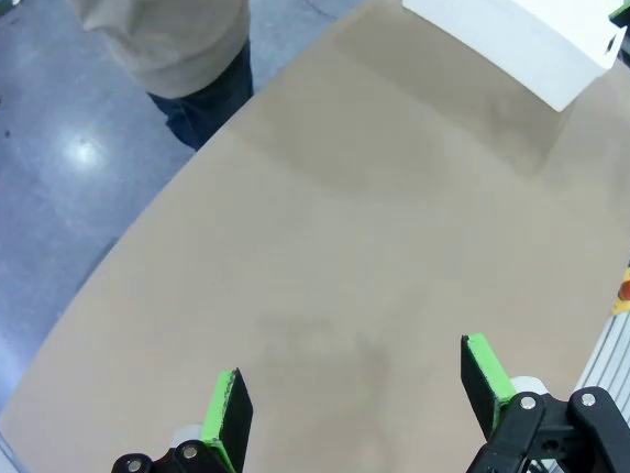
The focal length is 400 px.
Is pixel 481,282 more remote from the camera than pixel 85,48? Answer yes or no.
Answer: no
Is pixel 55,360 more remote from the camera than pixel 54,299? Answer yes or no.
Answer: no
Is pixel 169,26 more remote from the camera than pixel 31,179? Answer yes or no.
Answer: no
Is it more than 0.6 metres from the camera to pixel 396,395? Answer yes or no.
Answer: no
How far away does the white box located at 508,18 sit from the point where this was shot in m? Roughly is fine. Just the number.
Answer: 0.48
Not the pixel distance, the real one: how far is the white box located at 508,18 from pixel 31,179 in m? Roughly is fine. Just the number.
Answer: 1.79
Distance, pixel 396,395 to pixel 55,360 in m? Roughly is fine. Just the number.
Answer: 0.44
